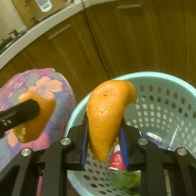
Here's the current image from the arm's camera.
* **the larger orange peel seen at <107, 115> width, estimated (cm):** 3.2
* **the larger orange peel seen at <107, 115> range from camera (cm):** 9.5
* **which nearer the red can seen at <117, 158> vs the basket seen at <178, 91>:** basket
